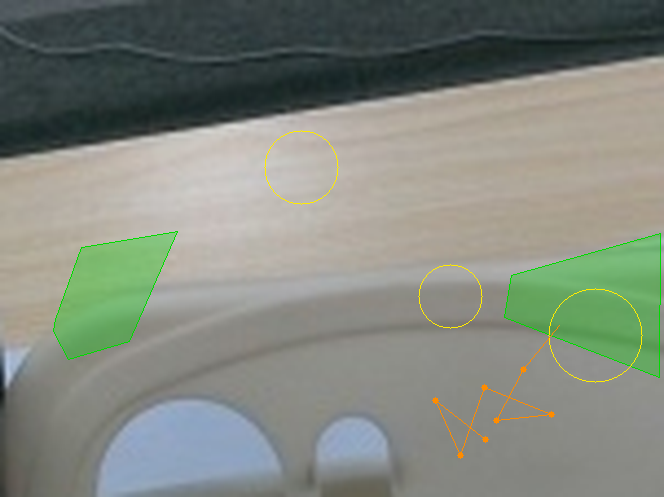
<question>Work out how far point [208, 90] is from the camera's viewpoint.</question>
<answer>137.7 cm</answer>
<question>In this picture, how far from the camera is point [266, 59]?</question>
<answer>141.6 cm</answer>
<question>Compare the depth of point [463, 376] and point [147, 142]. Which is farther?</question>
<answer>point [147, 142]</answer>
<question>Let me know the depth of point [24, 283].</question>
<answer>29.7 cm</answer>
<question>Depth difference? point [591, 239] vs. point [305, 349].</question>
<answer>21.2 cm</answer>
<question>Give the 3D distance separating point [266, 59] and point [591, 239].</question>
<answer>116.5 cm</answer>
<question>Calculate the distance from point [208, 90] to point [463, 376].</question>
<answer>132.7 cm</answer>
